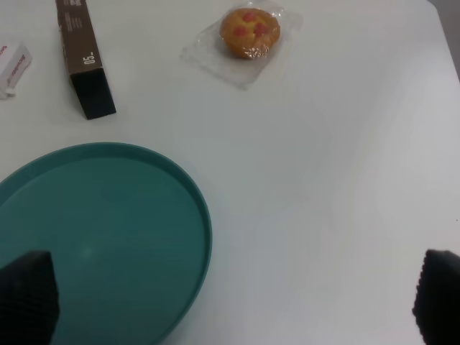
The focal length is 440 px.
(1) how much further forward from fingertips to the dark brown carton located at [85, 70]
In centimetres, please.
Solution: Around 35.3 centimetres
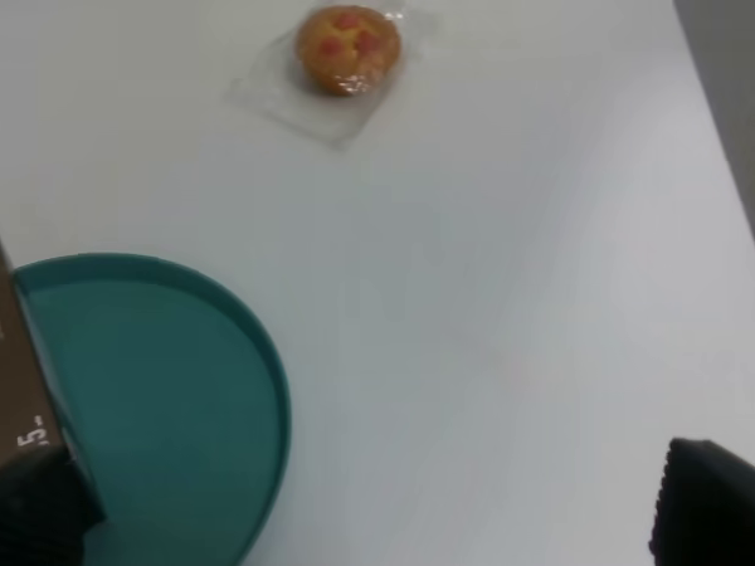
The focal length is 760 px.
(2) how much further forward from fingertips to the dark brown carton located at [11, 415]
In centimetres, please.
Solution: Around 18.7 centimetres
